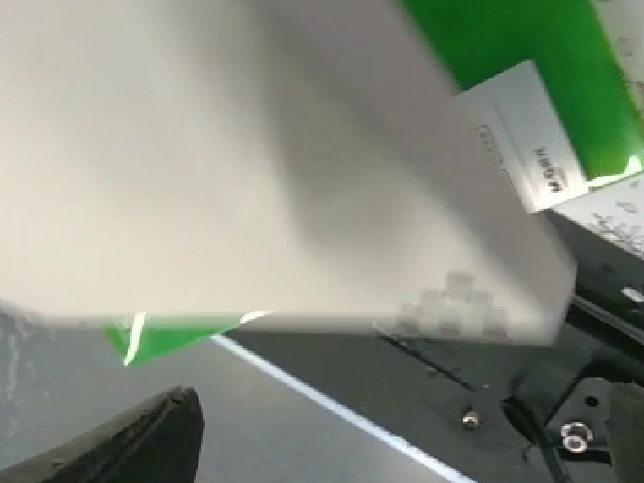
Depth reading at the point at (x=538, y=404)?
Roughly 33.2 cm.
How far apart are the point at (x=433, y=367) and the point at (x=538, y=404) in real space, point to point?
Roughly 5.3 cm.
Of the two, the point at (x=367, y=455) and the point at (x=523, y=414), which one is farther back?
The point at (x=367, y=455).
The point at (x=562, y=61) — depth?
Roughly 25.4 cm.
